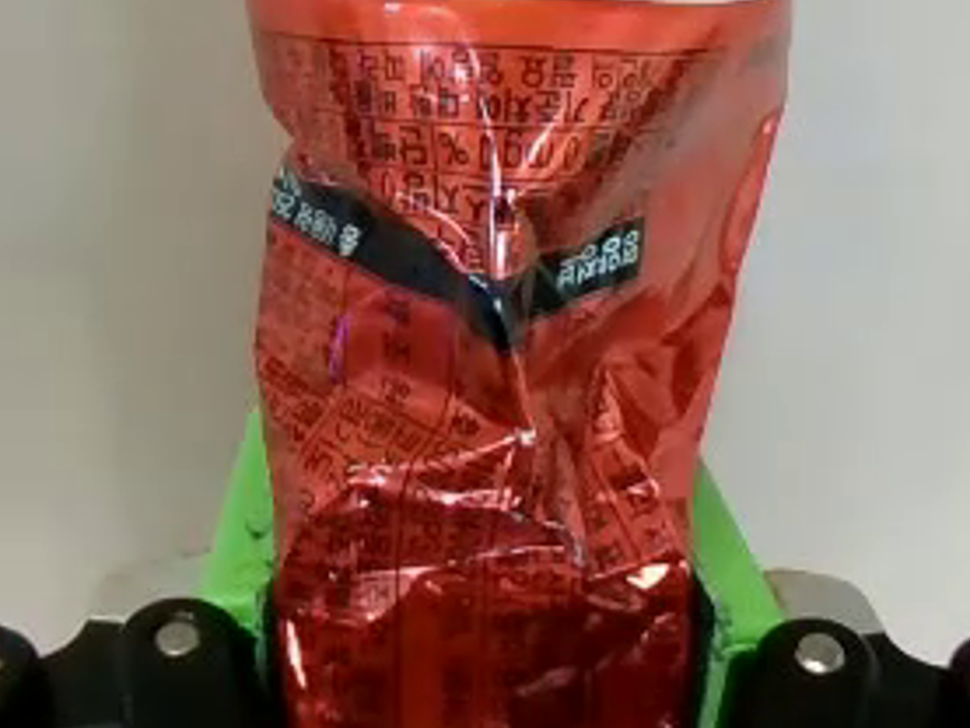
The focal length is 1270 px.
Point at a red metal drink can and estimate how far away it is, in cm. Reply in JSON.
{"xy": [520, 71], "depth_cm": 10.7}
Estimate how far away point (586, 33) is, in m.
0.107
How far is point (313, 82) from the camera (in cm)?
11.3
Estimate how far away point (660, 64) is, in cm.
10.9
